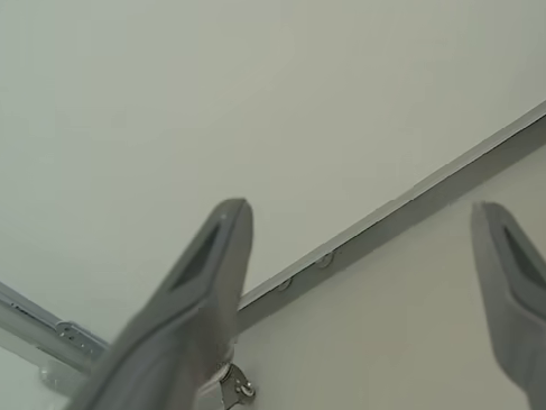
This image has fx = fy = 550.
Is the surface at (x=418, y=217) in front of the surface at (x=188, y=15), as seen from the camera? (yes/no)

no

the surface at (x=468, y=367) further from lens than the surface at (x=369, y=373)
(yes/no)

no

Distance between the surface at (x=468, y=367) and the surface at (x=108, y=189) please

I get 21.6in.

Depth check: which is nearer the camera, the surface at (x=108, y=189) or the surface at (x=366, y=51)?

It looks like the surface at (x=366, y=51) is nearer.

